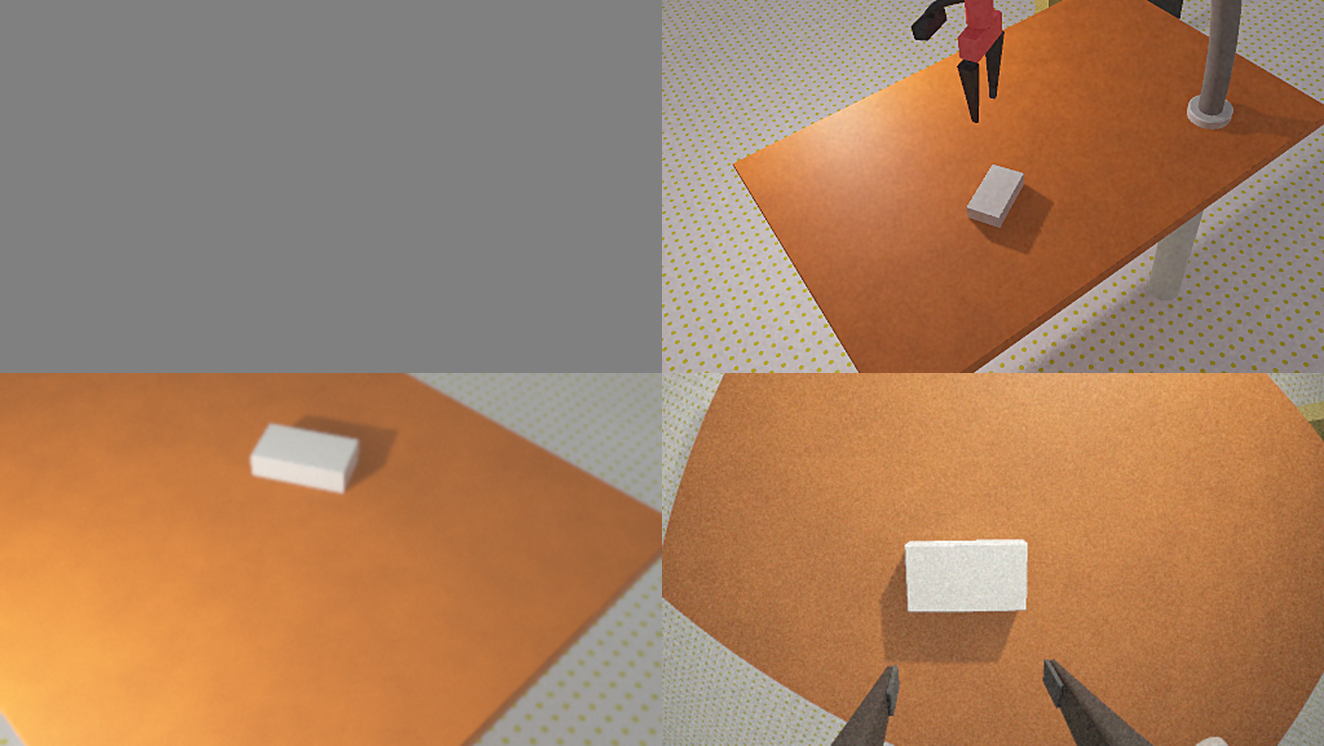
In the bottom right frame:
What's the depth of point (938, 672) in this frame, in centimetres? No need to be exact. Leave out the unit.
39

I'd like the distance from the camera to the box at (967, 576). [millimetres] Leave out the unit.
346

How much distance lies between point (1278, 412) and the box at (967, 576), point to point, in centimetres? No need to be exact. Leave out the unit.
48

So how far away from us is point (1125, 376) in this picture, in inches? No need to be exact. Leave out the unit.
14

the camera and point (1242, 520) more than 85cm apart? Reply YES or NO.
NO.

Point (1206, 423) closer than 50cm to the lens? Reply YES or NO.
YES.

